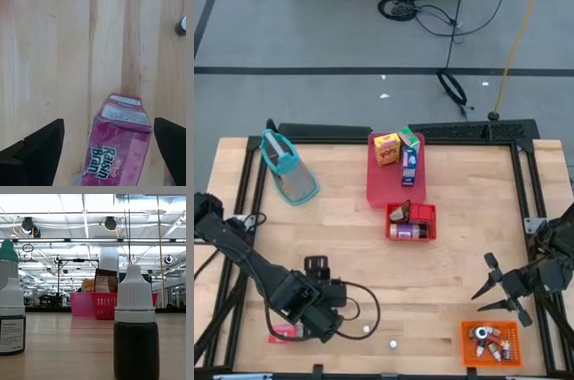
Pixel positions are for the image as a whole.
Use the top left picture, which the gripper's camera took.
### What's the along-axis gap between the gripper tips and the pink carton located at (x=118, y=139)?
About 0.8cm.

